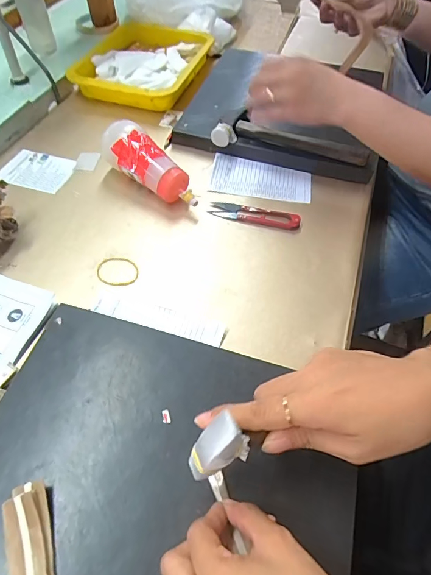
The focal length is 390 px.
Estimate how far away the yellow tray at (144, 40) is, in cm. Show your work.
Edges: (66, 75), (212, 38)
Physical size ≈ 27.6 cm
Size in pixels = √((212 - 66)² + (75 - 38)²) = 151 px
Depth = focal length × physical size / size in pixels = 390 × 27.6 / 151 = 71.3 cm
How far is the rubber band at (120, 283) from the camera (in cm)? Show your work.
Edges: (96, 272), (139, 272)
Physical size ≈ 5.0 cm
Size in pixels = 139 - 96 = 43 px
Depth = focal length × physical size / size in pixels = 390 × 5.0 / 43 = 45.3 cm
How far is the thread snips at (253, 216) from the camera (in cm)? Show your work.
Edges: (209, 208), (300, 224)
Physical size ≈ 12.2 cm
Size in pixels = √((300 - 209)² + (224 - 208)²) = 92 px
Depth = focal length × physical size / size in pixels = 390 × 12.2 / 92 = 51.7 cm
